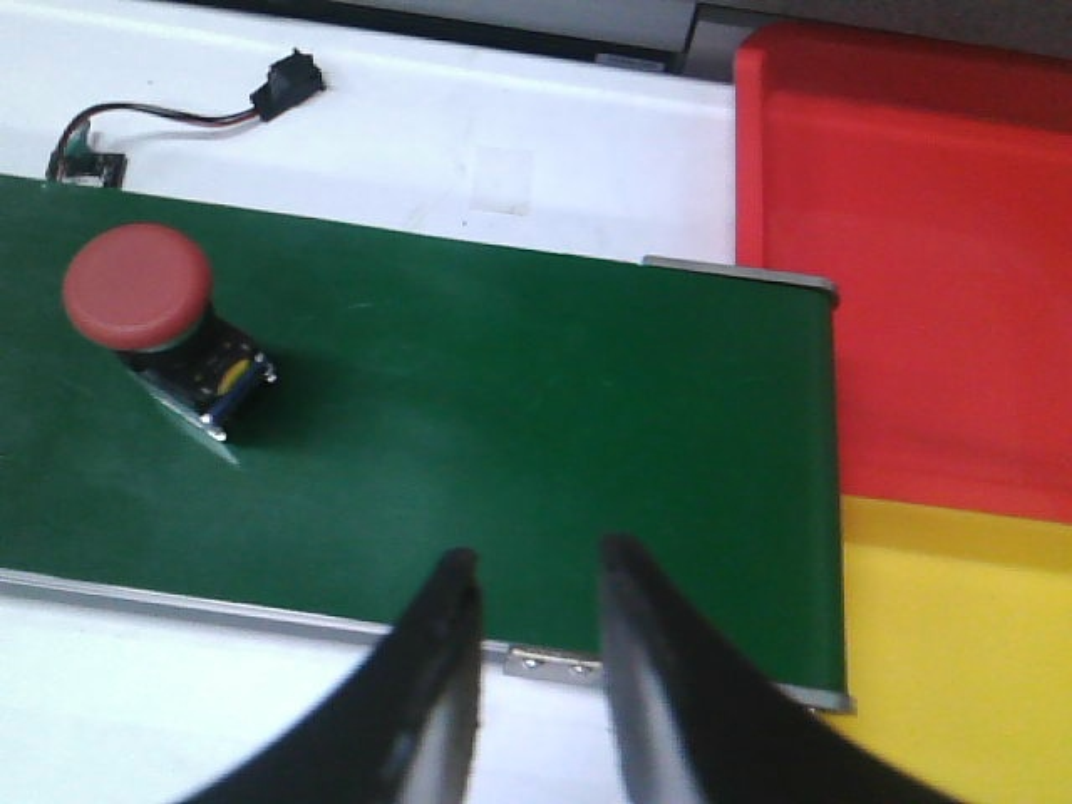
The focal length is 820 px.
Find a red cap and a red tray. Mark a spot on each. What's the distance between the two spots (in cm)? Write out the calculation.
Red cap: pixel (139, 280), depth ≈ 22.6 cm
Red tray: pixel (907, 163), depth ≈ 44.3 cm
Gap in the image plane ≈ 32.0 cm
Depth gap = 44.3 - 22.6 = 21.7 cm
Total distance = √(gap in the image plane² + depth gap²) = √(32.0² + 21.7²) = 38.7 cm
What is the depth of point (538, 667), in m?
0.277
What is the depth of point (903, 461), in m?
0.368
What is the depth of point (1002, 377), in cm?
39.2
